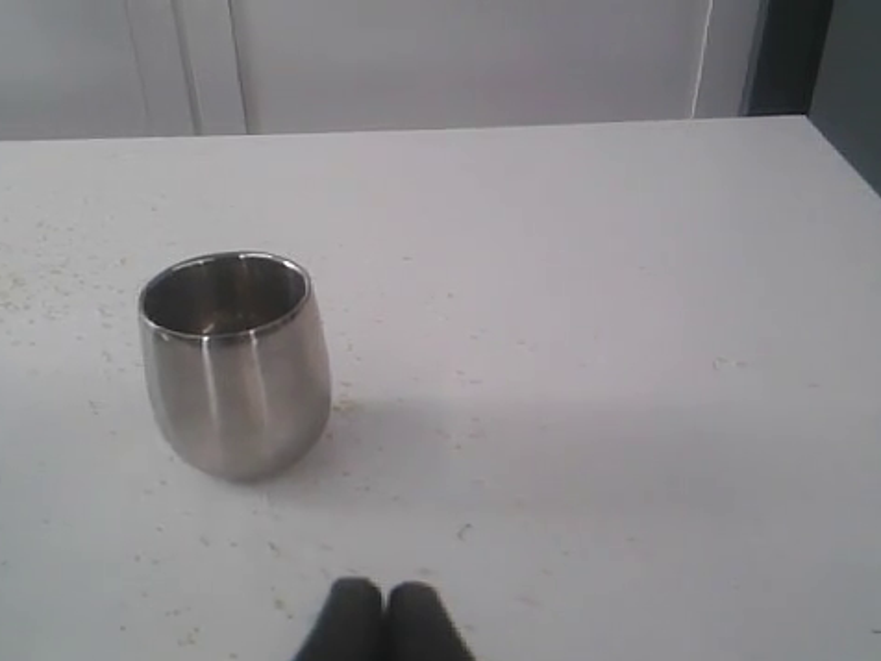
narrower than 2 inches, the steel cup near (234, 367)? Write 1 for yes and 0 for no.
0
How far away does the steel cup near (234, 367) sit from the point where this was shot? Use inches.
13.9 inches.
